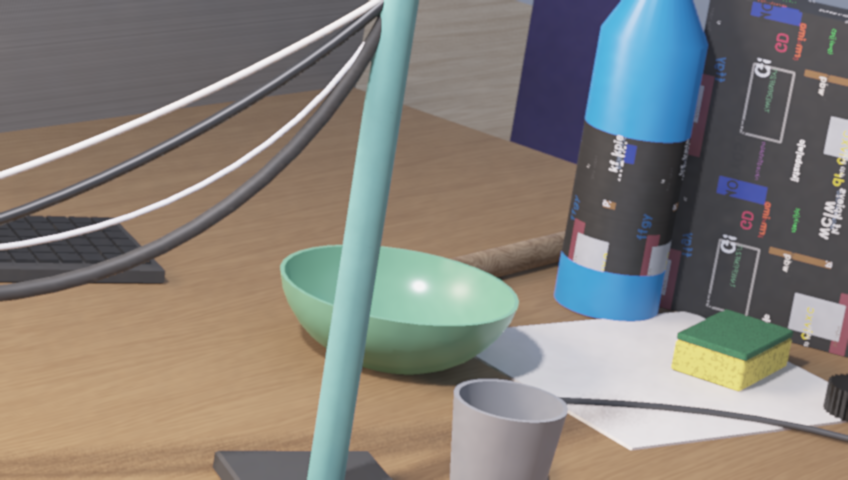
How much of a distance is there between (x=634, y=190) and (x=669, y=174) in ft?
0.11

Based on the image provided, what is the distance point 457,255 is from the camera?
233.8cm

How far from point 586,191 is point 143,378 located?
0.46 meters

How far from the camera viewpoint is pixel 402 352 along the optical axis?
6.474ft

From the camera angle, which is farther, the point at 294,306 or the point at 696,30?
the point at 696,30

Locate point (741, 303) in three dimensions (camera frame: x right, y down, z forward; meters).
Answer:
(0.266, 0.053, 2.254)

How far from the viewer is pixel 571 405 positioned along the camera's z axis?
2007 millimetres

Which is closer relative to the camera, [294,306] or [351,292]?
[351,292]

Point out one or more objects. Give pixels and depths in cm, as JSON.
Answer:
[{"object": "sponge", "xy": [731, 350], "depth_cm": 209.1}]

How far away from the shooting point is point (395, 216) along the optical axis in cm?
242.4

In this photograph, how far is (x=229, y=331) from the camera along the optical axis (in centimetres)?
205.4

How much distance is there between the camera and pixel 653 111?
217.0 cm

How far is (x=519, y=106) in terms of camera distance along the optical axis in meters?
5.18

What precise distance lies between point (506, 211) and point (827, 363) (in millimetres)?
406

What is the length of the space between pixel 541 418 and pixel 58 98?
0.93 metres

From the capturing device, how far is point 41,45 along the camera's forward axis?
2495mm

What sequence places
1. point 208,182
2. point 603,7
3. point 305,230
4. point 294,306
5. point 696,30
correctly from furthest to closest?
point 603,7
point 305,230
point 696,30
point 294,306
point 208,182

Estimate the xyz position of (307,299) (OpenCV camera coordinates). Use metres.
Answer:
(-0.086, 0.044, 1.983)
